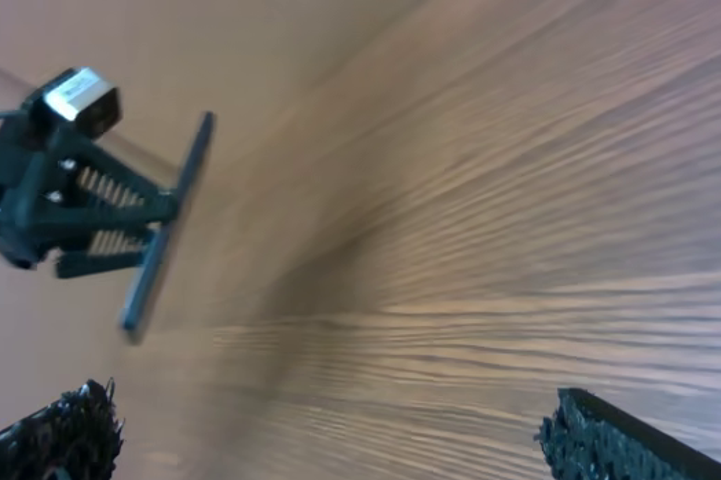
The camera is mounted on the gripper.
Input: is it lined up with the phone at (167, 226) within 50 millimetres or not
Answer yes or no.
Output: no
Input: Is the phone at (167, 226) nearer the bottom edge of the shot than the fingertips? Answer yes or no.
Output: no
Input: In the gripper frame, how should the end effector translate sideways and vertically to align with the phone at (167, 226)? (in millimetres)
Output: left by 108 millimetres, down by 31 millimetres
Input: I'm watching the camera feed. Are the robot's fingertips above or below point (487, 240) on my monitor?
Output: below
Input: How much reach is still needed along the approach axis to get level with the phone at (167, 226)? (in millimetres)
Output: 180 millimetres
